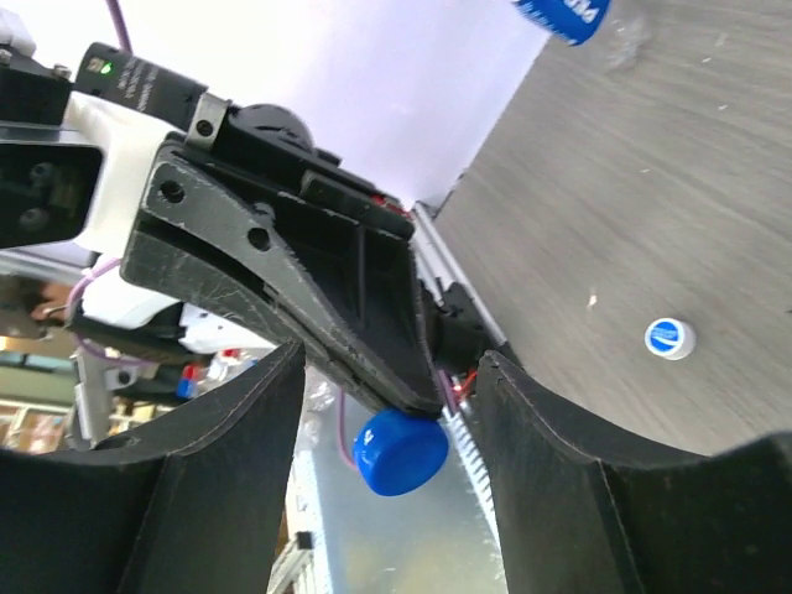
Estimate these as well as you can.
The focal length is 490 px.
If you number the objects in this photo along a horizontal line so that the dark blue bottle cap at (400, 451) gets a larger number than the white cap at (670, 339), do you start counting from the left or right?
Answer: right
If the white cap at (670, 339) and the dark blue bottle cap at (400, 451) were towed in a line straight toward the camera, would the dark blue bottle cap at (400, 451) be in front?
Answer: yes
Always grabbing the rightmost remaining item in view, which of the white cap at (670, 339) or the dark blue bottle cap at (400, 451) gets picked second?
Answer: the dark blue bottle cap
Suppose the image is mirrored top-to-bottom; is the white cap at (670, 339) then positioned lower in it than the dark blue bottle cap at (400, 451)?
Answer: yes
